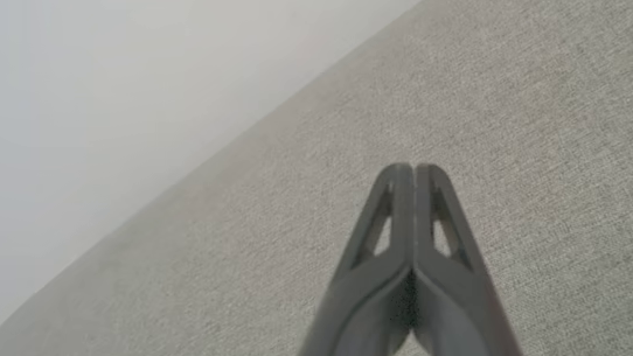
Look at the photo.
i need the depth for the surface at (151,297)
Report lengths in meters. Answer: ~0.42 m
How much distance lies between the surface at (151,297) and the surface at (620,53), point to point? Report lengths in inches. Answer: ~13 in
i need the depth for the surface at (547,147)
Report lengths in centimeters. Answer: ~22 cm
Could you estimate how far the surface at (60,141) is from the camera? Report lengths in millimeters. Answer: ~654 mm
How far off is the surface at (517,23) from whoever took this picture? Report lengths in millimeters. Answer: ~276 mm
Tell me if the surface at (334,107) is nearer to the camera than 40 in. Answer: yes
